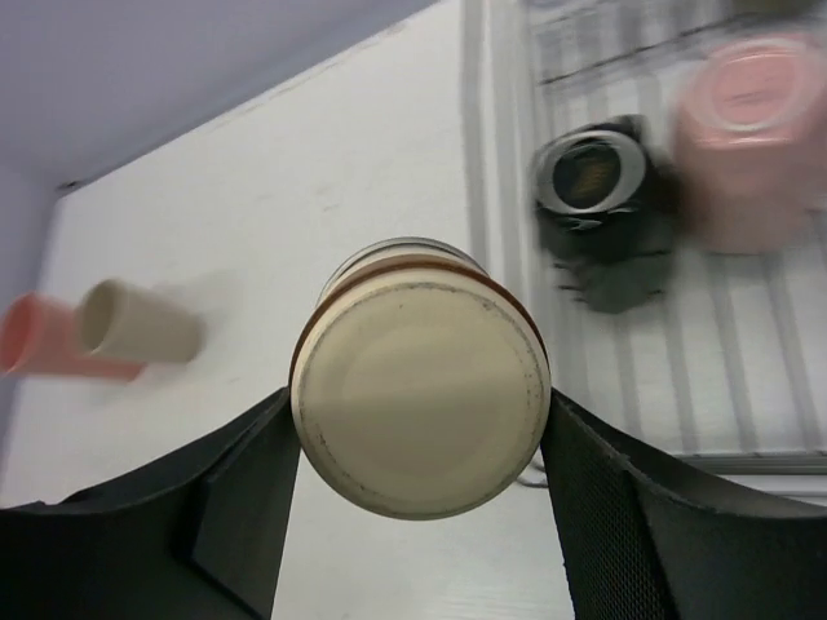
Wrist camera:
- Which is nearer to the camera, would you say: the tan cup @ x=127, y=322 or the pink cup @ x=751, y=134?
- the pink cup
